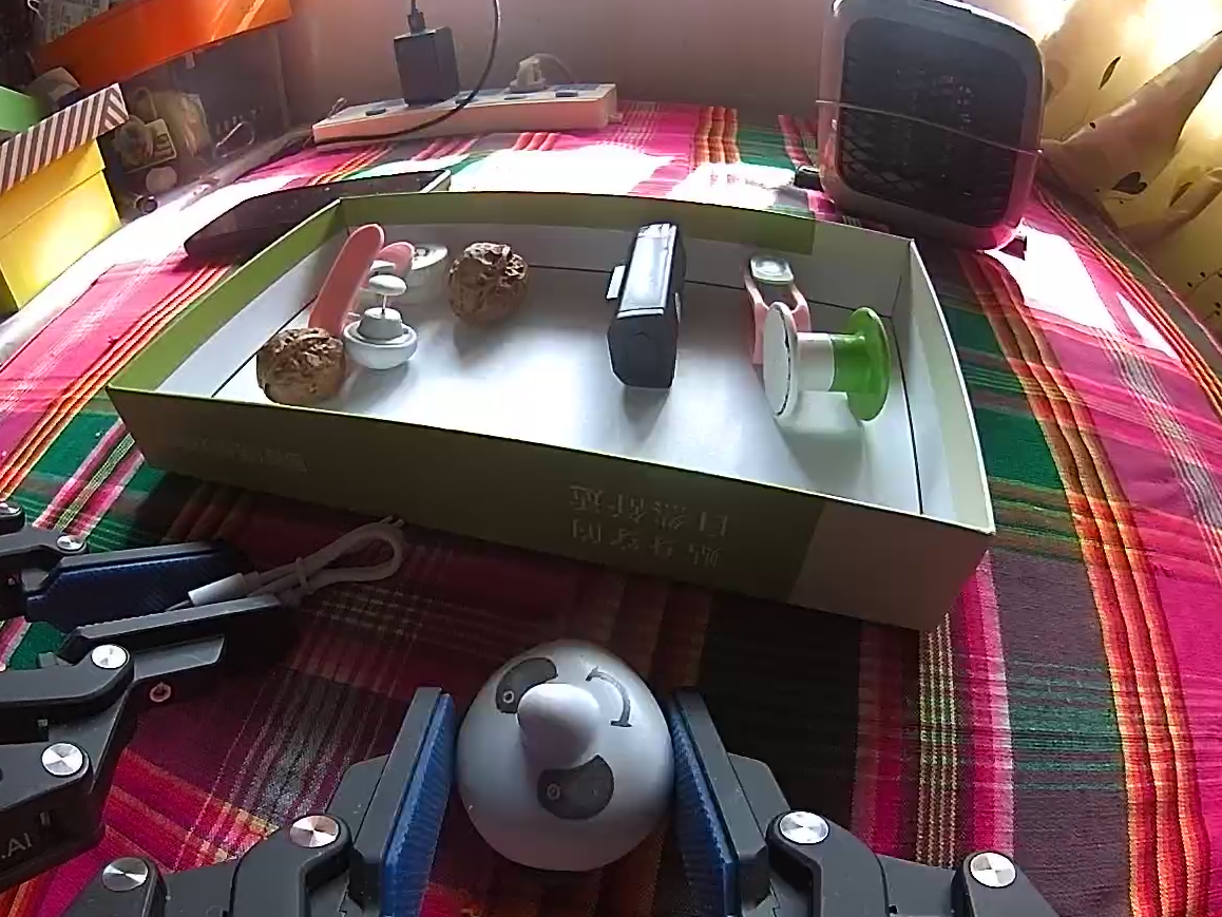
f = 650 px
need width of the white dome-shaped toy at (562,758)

3.8 centimetres.

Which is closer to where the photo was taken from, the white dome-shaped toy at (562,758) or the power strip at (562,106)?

The white dome-shaped toy.

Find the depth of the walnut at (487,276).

21.0 centimetres.

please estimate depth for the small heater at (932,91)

21.3 centimetres.

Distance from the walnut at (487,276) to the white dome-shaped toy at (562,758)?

16.8 centimetres.

